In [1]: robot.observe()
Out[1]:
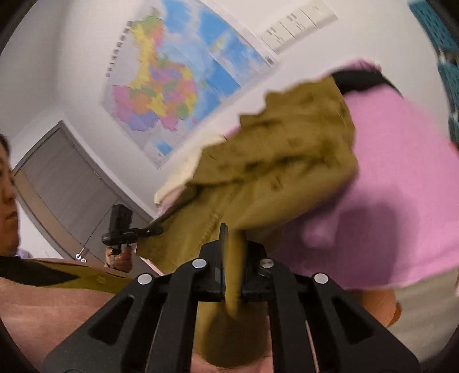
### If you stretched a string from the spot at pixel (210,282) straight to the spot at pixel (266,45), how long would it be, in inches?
24.1

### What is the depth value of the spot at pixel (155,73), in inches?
23.9

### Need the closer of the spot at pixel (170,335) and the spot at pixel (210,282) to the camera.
spot at pixel (170,335)

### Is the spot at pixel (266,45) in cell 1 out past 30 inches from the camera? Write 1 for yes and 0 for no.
0

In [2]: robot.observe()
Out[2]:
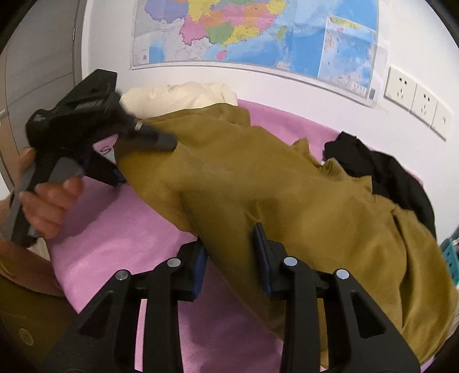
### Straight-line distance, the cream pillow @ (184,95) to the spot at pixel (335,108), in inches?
15.0

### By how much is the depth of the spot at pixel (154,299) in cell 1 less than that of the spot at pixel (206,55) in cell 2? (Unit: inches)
14.7

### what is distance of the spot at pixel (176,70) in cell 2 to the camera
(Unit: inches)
20.2

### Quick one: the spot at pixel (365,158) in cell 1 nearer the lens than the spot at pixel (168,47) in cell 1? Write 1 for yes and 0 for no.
1

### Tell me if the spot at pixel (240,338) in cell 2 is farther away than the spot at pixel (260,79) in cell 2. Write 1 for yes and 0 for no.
0

